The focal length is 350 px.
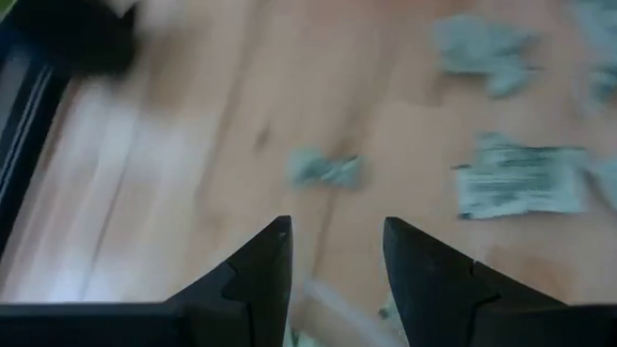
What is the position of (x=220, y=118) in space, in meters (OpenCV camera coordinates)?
(-0.076, -0.047, 0.296)

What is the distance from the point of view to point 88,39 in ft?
0.997

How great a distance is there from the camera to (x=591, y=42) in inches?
7.94

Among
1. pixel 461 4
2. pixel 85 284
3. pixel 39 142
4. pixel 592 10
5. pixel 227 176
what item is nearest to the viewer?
pixel 592 10

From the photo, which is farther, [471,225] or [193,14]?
[193,14]

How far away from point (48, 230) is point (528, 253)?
1.376 ft

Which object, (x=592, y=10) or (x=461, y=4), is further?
(x=461, y=4)

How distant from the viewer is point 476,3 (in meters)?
0.233

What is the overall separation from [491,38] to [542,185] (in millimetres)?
99

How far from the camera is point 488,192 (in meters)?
0.203

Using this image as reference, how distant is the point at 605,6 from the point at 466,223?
5.92 inches

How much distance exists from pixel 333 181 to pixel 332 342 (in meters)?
0.105

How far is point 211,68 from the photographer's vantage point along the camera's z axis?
312mm

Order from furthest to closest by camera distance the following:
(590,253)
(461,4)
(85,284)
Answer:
(85,284) > (461,4) > (590,253)

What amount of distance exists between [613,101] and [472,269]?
0.193 metres

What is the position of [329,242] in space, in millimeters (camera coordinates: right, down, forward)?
(14, 47, 238)

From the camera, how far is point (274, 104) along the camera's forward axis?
0.912ft

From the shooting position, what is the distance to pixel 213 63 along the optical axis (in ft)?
1.024

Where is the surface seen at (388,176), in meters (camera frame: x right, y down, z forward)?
(0.053, 0.002, 0.232)

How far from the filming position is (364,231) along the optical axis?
0.230 metres

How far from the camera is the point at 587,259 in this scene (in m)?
0.183

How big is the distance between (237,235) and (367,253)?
10.2 centimetres

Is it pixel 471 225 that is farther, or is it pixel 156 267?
pixel 156 267
